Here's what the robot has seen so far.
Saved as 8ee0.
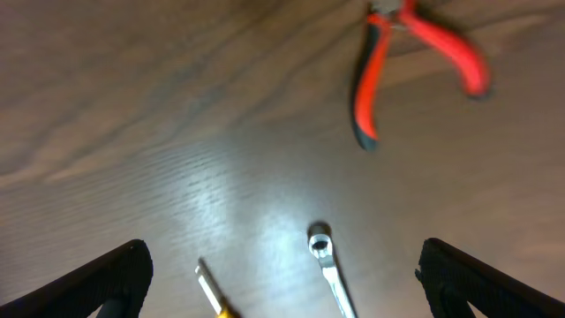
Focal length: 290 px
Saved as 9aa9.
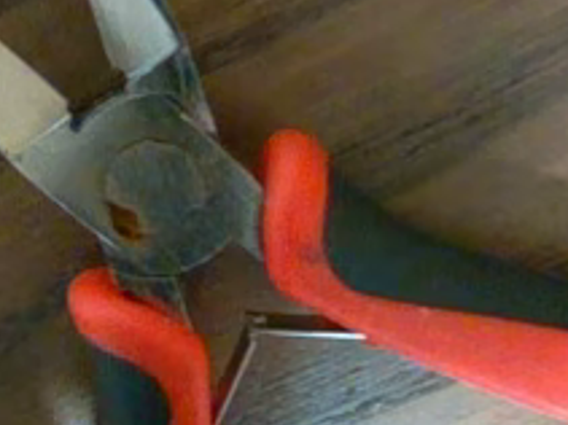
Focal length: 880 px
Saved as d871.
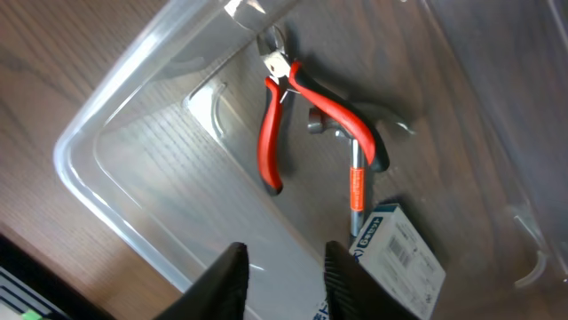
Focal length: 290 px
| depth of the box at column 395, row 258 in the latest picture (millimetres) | 192 |
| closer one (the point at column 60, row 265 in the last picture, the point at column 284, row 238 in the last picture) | point at column 284, row 238 in the last picture |
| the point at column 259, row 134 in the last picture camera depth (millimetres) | 206 |
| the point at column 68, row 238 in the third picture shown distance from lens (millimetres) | 287 |
